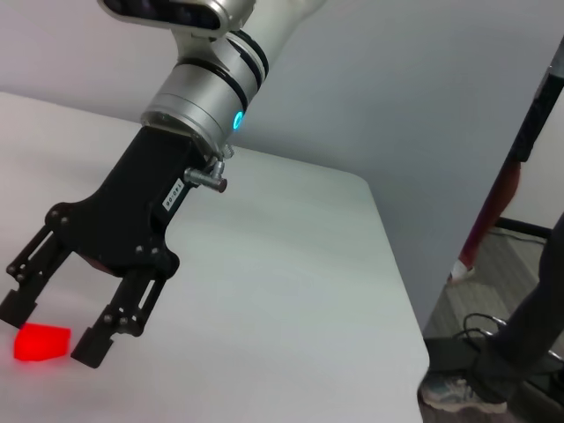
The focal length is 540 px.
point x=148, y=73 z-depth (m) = 0.736
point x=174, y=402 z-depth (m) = 0.352
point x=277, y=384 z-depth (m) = 0.388
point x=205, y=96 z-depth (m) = 0.329
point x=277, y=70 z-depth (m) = 0.736
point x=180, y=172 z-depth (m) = 0.317
